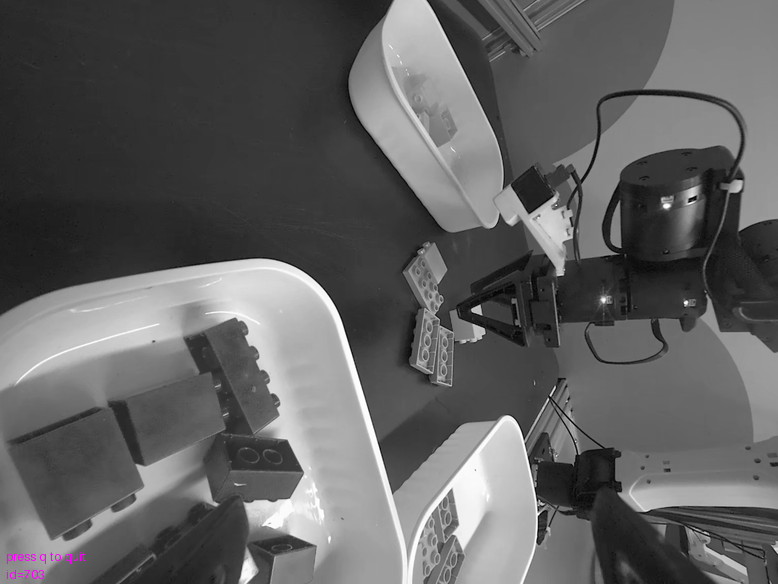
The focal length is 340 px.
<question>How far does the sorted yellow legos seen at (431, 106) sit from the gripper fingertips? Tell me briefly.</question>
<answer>I'd put it at 42.6 centimetres.</answer>
